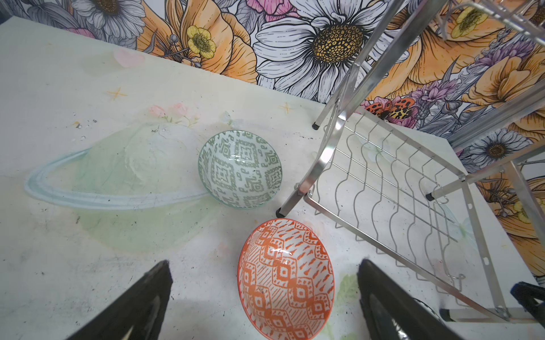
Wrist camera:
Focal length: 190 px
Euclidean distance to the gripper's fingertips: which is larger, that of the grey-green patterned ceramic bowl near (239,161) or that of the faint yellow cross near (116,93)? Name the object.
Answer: the faint yellow cross
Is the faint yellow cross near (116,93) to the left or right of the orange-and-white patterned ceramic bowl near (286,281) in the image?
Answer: left
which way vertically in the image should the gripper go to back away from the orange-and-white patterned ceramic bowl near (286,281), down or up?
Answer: up
